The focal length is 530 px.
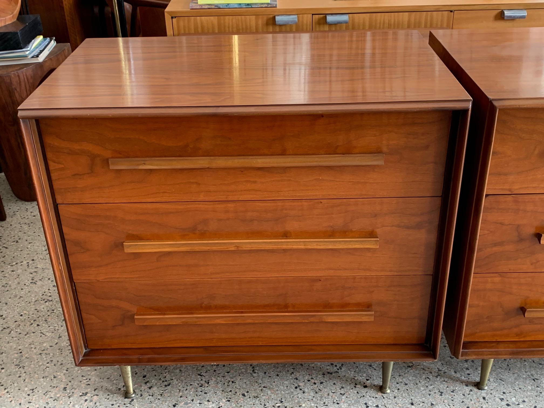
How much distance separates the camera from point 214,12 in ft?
6.82

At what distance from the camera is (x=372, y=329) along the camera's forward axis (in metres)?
1.26

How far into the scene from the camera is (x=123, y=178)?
1068mm

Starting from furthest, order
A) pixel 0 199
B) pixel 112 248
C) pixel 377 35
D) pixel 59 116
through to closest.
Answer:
pixel 0 199
pixel 377 35
pixel 112 248
pixel 59 116

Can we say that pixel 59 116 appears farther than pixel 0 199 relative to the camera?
No

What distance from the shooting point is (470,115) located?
3.50 ft

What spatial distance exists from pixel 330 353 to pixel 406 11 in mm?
1402

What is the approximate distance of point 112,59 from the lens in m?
1.25

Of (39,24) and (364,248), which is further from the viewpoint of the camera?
(39,24)

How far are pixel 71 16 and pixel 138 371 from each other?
2261 mm

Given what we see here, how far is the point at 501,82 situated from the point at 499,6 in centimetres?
120

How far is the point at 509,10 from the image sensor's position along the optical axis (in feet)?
6.75

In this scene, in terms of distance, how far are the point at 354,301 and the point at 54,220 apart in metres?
0.68

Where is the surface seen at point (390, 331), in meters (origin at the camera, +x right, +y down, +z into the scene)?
(0.28, 0.30, 1.26)

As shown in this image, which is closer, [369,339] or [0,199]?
[369,339]

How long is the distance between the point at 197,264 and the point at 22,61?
136 cm

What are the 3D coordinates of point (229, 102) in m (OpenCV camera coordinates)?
(-0.08, -0.19, 0.99)

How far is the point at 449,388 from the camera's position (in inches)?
54.3

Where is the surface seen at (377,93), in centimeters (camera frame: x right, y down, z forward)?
(20, -21, 101)

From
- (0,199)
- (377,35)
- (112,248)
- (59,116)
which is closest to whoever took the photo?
(59,116)

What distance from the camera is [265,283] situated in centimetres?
121

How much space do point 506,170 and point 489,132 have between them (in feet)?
0.35

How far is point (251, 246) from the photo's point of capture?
1.14 m
